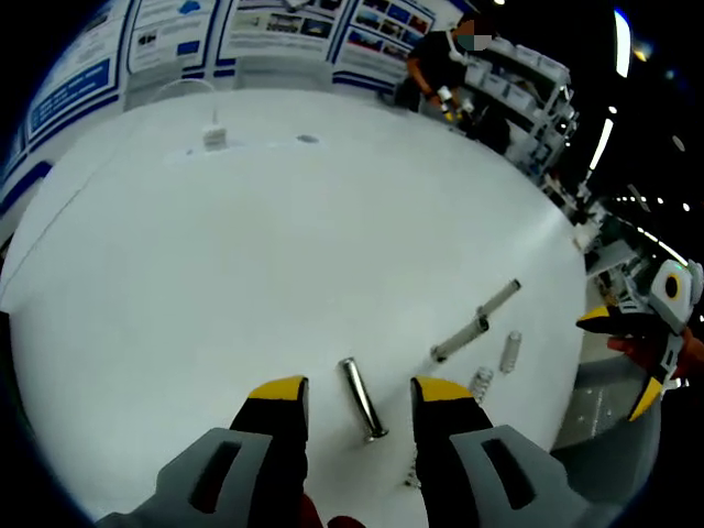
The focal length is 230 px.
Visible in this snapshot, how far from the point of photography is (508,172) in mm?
951

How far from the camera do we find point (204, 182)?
22.9cm

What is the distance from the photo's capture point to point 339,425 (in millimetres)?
128

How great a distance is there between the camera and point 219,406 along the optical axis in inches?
4.33

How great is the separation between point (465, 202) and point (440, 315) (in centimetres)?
29.4

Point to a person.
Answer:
[440, 66]

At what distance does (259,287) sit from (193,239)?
8.6cm

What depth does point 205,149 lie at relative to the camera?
0.276m

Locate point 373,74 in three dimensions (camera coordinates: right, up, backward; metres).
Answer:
(0.178, 1.957, -1.730)

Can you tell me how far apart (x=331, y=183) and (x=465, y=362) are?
0.266 m

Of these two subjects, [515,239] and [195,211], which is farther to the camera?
[515,239]

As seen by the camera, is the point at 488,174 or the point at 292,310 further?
the point at 488,174

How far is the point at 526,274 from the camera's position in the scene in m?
0.324

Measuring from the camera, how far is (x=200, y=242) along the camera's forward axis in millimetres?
179

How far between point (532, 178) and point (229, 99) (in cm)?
365.5

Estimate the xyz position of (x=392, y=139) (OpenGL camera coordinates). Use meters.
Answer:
(0.093, 0.333, -0.526)

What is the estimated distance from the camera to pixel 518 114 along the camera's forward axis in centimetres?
147.4

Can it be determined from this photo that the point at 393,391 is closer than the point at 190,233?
Yes
